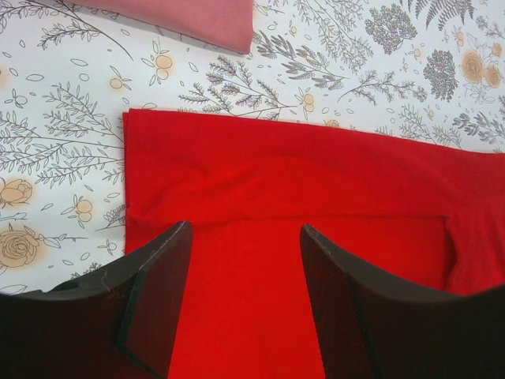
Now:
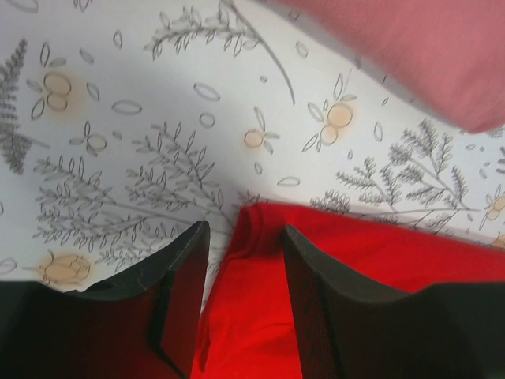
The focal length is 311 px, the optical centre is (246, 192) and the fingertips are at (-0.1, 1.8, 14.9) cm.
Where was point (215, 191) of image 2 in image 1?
[103, 119]
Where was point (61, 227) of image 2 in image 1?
[7, 159]
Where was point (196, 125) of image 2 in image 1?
[78, 81]
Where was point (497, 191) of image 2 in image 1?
[300, 91]
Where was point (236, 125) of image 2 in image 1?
[102, 77]
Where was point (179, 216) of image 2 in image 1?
[84, 140]
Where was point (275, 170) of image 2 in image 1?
[137, 100]
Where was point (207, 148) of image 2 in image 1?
[89, 93]
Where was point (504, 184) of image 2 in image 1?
[301, 86]
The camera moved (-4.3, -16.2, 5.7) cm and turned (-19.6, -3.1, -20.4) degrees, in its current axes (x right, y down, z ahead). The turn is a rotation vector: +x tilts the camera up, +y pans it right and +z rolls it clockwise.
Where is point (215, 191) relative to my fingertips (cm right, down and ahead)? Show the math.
Match in image 1: (103, 119)
Lens distortion: small
Corrected for the turn = (103, 119) rotated by (19.6, 3.1, 20.4) degrees = (159, -57)
Shift in y = -57 - 191 = -248 px
Pixels from centre = -57 - 192 = -249 px
Depth = (focal length · move down - pixels from centre · move ahead) / shift = (311 · (-16.2) - (-249) · 5.7) / (-248) = (-5038.2 - (-1419.3)) / (-248) = -3618.9 / (-248) = 14.6 cm
Right of the camera = (x - centre x) · depth / focal length = (215 - 246) · 14.6 / 311 = -1.5 cm
Down from the camera = (y - centre y) · depth / focal length = (191 - 192) · 14.6 / 311 = 0.0 cm
Offset = (right, down, depth) - fingertips = (-1.5, 0.0, 14.6) - (-0.1, 1.8, 14.9) = (-1.4, -1.8, -0.3) cm
Between the fingers? maybe
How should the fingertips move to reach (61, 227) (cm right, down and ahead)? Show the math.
Match in image 1: (7, 159)
Lens distortion: small
Corrected for the turn = (7, 159) rotated by (19.6, 3.1, 20.4) degrees = (48, -44)
Shift in y = -44 - 227 = -271 px
Pixels from centre = -44 - 192 = -236 px
Depth = (focal length · move down - pixels from centre · move ahead) / shift = (311 · (-16.2) - (-236) · 5.7) / (-271) = (-5038.2 - (-1345.2)) / (-271) = -3693 / (-271) = 13.6 cm
Right of the camera = (x - centre x) · depth / focal length = (61 - 246) · 13.6 / 311 = -8.1 cm
Down from the camera = (y - centre y) · depth / focal length = (227 - 192) · 13.6 / 311 = 1.5 cm
Offset = (right, down, depth) - fingertips = (-8.1, 1.5, 13.6) - (-0.1, 1.8, 14.9) = (-8.0, -0.3, -1.3) cm
Between the fingers? no
